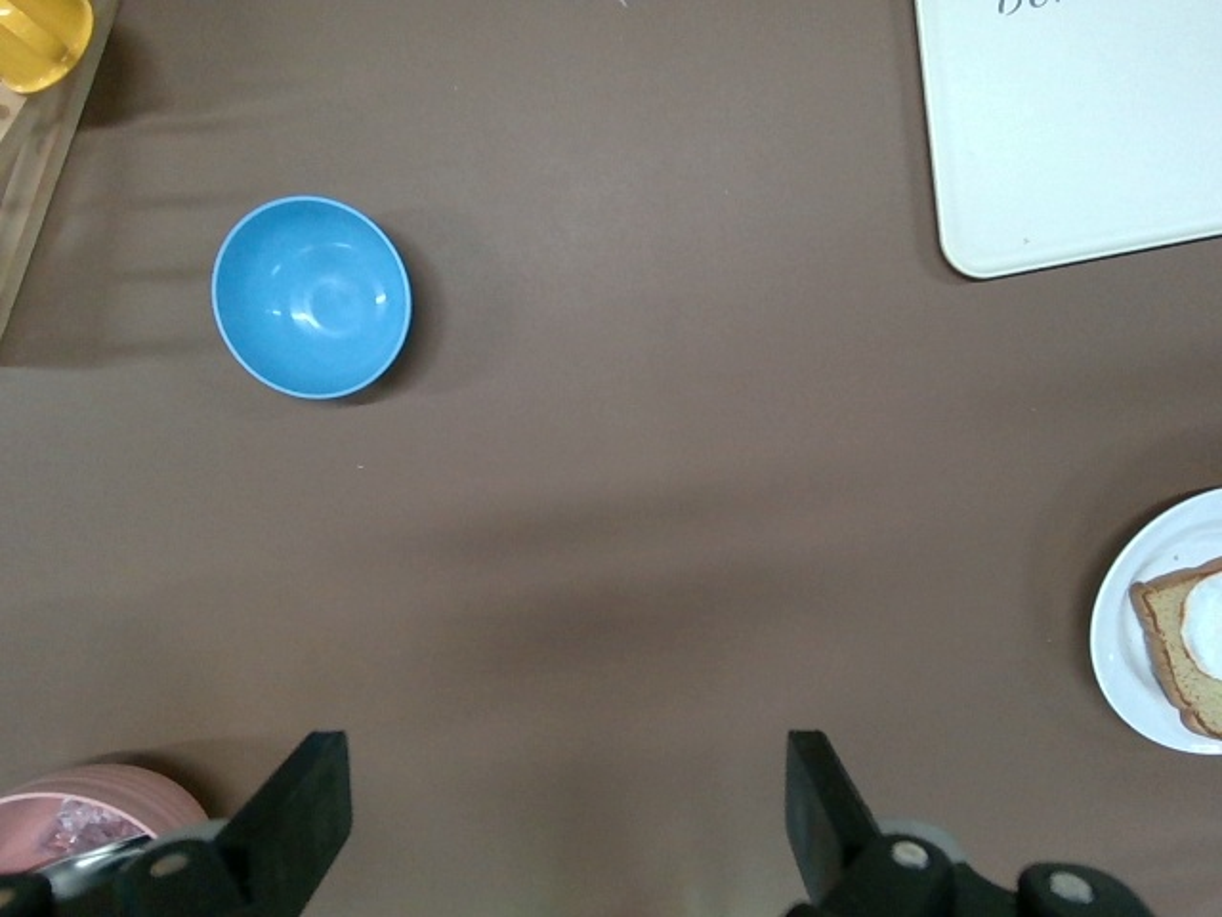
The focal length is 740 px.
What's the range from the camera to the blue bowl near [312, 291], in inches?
Around 21.3 inches.

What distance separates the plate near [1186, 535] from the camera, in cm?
Around 58.0 centimeters.

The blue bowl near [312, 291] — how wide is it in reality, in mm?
Around 133 millimeters.

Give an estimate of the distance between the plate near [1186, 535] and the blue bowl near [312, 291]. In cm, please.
Around 70.0 centimeters.

